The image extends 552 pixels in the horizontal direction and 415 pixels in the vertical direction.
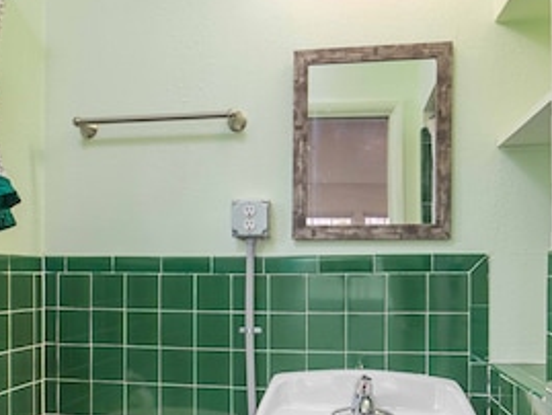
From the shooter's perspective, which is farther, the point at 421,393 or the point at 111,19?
the point at 111,19

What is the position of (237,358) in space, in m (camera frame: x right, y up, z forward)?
(-0.12, -0.45, 1.48)

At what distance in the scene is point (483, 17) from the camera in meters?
1.53

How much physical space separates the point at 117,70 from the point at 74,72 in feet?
0.46

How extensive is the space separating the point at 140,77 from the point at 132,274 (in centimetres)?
60

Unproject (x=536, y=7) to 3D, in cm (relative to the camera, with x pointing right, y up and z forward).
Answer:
(68, 51, 146)

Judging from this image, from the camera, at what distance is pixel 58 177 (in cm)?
165

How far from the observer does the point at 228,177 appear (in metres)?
1.57

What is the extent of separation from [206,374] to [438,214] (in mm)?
805

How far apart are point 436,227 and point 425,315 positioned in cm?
25

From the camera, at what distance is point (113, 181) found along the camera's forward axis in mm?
1627

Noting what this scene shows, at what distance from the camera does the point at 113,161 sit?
5.36ft

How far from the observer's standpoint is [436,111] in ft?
4.91

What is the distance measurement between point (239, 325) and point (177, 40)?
2.87ft

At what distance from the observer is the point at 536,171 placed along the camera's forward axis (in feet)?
4.82

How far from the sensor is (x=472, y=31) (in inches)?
60.2

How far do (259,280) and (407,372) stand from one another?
0.49 m

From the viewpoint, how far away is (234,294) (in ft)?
4.93

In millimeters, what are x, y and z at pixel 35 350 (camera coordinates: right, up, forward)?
(-736, -442, 1531)
